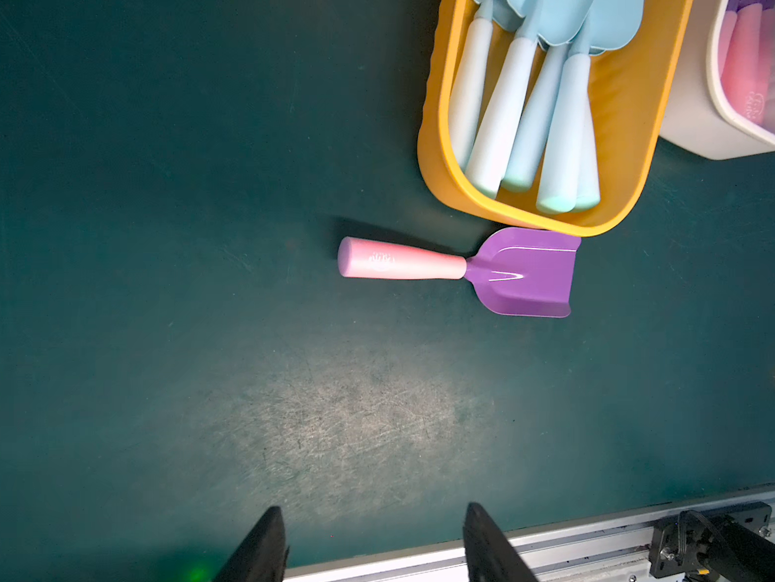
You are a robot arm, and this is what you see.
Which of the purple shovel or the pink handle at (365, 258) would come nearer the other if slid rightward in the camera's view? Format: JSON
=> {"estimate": "the pink handle"}
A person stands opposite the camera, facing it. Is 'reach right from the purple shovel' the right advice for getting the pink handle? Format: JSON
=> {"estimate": "yes"}
